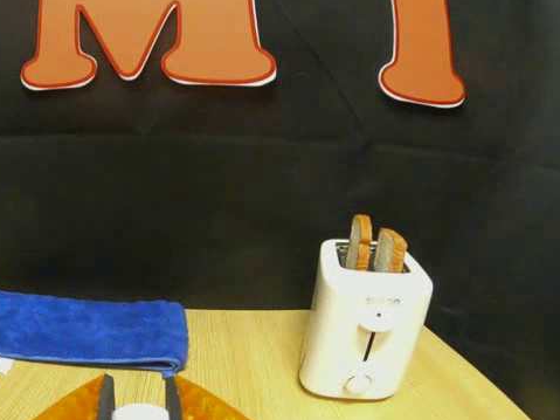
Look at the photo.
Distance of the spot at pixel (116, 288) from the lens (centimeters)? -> Approximately 53.9 cm.
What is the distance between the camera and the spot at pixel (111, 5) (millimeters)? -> 414 mm, roughly.
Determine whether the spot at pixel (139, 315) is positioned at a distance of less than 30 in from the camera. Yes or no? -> Yes
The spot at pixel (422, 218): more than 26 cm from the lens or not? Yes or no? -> Yes
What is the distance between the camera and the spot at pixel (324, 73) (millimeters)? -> It's about 494 mm away.
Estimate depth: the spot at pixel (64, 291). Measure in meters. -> 0.523 m from the camera.
